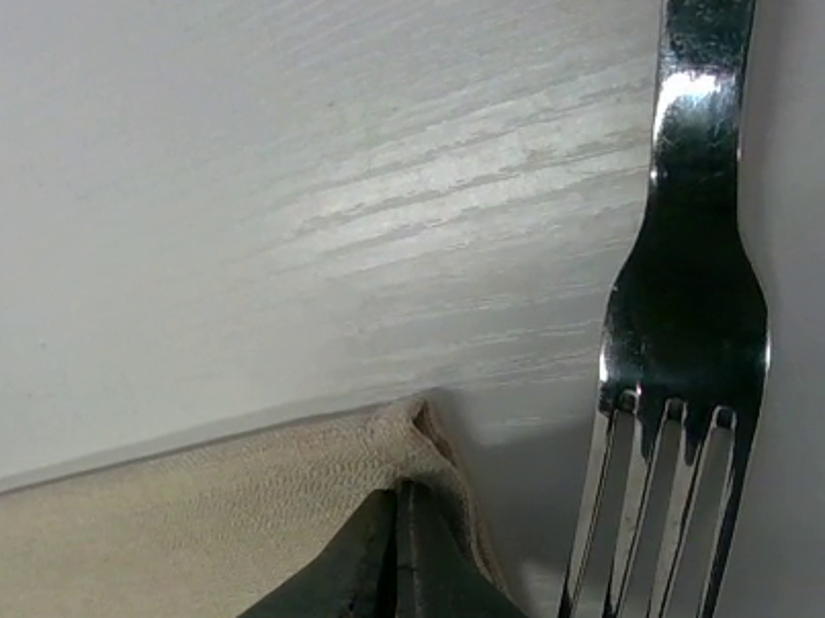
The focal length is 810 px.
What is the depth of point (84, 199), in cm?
16.0
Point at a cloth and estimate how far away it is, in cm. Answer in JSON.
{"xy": [152, 549], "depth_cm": 18.7}
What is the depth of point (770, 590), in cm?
12.6
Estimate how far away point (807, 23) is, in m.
0.098
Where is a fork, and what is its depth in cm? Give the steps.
Position in the image: (684, 338)
Opposite edges: (624, 266), (760, 286)
Size in the image = sqrt((760 - 624)^2 + (286 - 266)^2) = 137 px
Real size: about 1.8 cm
Distance = focal length * real size / size in the image = 810 * 1.8 / 137 = 10.6 cm
